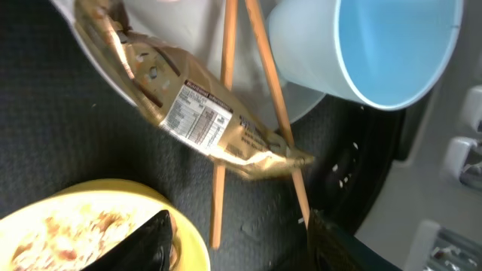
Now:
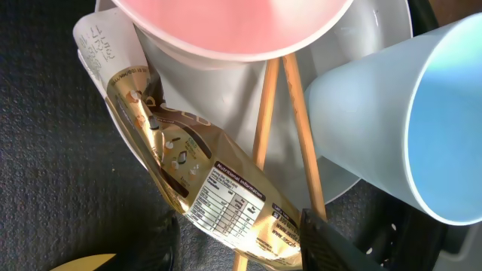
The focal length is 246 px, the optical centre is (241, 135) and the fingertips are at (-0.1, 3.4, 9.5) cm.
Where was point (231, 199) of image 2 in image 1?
[202, 111]
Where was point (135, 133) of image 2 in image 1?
[106, 51]
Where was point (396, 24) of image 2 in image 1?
out of view
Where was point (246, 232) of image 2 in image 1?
[218, 138]
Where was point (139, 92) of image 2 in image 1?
[104, 9]
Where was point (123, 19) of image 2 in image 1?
out of view
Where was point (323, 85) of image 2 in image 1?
[279, 9]
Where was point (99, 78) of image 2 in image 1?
[64, 3]
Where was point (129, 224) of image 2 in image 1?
[116, 154]
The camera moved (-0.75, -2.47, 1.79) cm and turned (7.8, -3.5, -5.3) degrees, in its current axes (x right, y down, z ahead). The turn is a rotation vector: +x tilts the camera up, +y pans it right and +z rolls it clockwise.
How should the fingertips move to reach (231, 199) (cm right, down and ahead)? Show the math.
Match in image 1: (202, 111)
Lens distortion: small
With the camera's turn undone = (202, 111) rotated by (-7.8, 3.5, 5.3) degrees = (218, 142)
Parallax in y = 142 − 199 = -57 px
Pixels from centre = 142 − 135 = 7 px
Depth = (focal length × move down − pixels from centre × move ahead) / parallax = (246 × (-2.47) − 7 × 1.79) / (-57) = (-607.62 − 12.53) / (-57) = -620.15 / (-57) = 10.9 cm
Right of the camera = (x − centre x) × depth / focal length = (231 − 241) × 10.9 / 246 = -0.4 cm
Down from the camera = (y − centre y) × depth / focal length = (199 − 135) × 10.9 / 246 = 2.8 cm
From the fingertips = (right, down, depth) − fingertips = (-0.4, 2.8, 10.9) − (-0.1, 3.4, 9.5) = (-0.3, -0.6, 1.4) cm
Would the fingertips close on that exact spot? maybe
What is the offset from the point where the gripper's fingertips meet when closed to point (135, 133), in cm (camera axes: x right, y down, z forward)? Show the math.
Match in image 1: (106, 51)
Lens distortion: small
With the camera's turn undone = (106, 51) rotated by (-7.8, 3.5, 5.3) degrees = (136, 78)
Parallax in y = 78 − 133 = -55 px
Pixels from centre = 78 − 135 = -57 px
Depth = (focal length × move down − pixels from centre × move ahead) / parallax = (246 × (-2.47) − (-57) × 1.79) / (-55) = (-607.62 − (-102.03)) / (-55) = -505.59 / (-55) = 9.2 cm
Right of the camera = (x − centre x) × depth / focal length = (135 − 241) × 9.2 / 246 = -4.0 cm
Down from the camera = (y − centre y) × depth / focal length = (133 − 135) × 9.2 / 246 = -0.1 cm
From the fingertips = (right, down, depth) − fingertips = (-4.0, -0.1, 9.2) − (-0.1, 3.4, 9.5) = (-3.9, -3.5, -0.3) cm
Would the fingertips close on that exact spot? no
